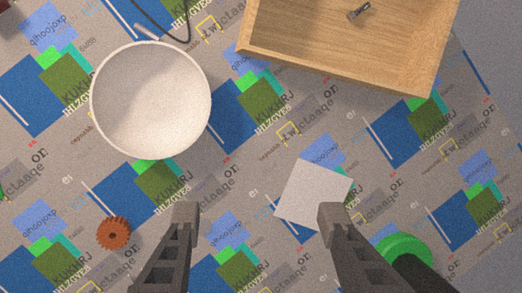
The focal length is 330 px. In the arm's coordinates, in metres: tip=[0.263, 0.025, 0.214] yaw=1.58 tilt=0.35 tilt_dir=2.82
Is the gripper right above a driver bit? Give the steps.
Driver bit: at (146, 32)
Where the gripper would land: (209, 116)
Error right in the picture ≈ -0.077 m
Error up in the picture ≈ 0.105 m
Picture right, in the arm's axes = (cos(yaw), sin(yaw)) = (cos(1.58), sin(1.58)) = (-0.009, 1.000)
Picture up, in the arm's axes = (-sin(yaw), cos(yaw)) = (-1.000, -0.009)
Move = error right × picture right + error up × picture up = -0.077 × (-0.009, 1.000) + 0.105 × (-1.000, -0.009) = (-0.104, -0.078) m
New position = tip + move = (0.263, 0.025) + (-0.104, -0.078) = (0.159, -0.053) m
Length of the move = √((-0.104)² + (-0.078)²) = 0.130 m
Lined up (within 0.02 m)? 0.130 ≥ 0.02, so no
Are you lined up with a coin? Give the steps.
Coin: at (204, 227)
Where the gripper would land: (209, 116)
Error right in the picture ≈ -0.006 m
Error up in the picture ≈ -0.152 m
Picture right, in the arm's axes = (cos(yaw), sin(yaw)) = (cos(1.58), sin(1.58)) = (-0.009, 1.000)
Picture up, in the arm's axes = (-sin(yaw), cos(yaw)) = (-1.000, -0.009)
Move = error right × picture right + error up × picture up = -0.006 × (-0.009, 1.000) + (-0.152) × (-1.000, -0.009) = (0.152, -0.005) m
New position = tip + move = (0.263, 0.025) + (0.152, -0.005) = (0.415, 0.020) m
Length of the move = √(0.152² + (-0.005)²) = 0.152 m
Lined up (within 0.02 m)? 0.152 ≥ 0.02, so no
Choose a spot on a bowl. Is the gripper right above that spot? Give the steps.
Bowl: at (150, 100)
Where the gripper would land: (209, 116)
Error right in the picture ≈ -0.075 m
Error up in the picture ≈ 0.023 m
Picture right, in the arm's axes = (cos(yaw), sin(yaw)) = (cos(1.58), sin(1.58)) = (-0.009, 1.000)
Picture up, in the arm's axes = (-sin(yaw), cos(yaw)) = (-1.000, -0.009)
Move = error right × picture right + error up × picture up = -0.075 × (-0.009, 1.000) + 0.023 × (-1.000, -0.009) = (-0.022, -0.075) m
New position = tip + move = (0.263, 0.025) + (-0.022, -0.075) = (0.241, -0.050) m
Length of the move = √((-0.022)² + (-0.075)²) = 0.078 m
Lined up (within 0.02 m)? 0.078 ≥ 0.02, so no
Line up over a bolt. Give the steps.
Bolt: at (356, 12)
Where the gripper would land: (209, 116)
Error right in the picture ≈ 0.187 m
Error up in the picture ≈ 0.134 m
Picture right, in the arm's axes = (cos(yaw), sin(yaw)) = (cos(1.58), sin(1.58)) = (-0.009, 1.000)
Picture up, in the arm's axes = (-sin(yaw), cos(yaw)) = (-1.000, -0.009)
Move = error right × picture right + error up × picture up = 0.187 × (-0.009, 1.000) + 0.134 × (-1.000, -0.009) = (-0.136, 0.186) m
New position = tip + move = (0.263, 0.025) + (-0.136, 0.186) = (0.127, 0.211) m
Length of the move = √((-0.136)² + 0.186²) = 0.230 m
Lined up before the move (within 0.02 m)? 0.230 ≥ 0.02, so no
